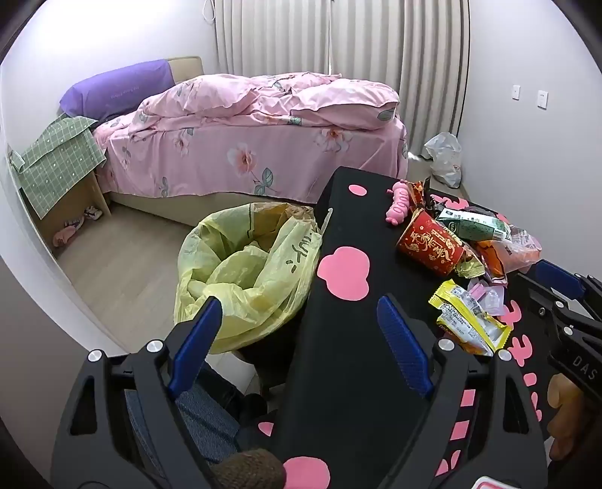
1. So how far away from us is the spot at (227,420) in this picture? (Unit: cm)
21.5 cm.
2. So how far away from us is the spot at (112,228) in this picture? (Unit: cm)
118.5 cm.
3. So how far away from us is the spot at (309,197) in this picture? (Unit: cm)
73.9 cm.
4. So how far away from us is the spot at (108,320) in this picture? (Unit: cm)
72.0 cm.
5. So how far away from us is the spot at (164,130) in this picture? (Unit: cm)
77.4 cm.
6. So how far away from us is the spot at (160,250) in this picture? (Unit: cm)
105.0 cm.
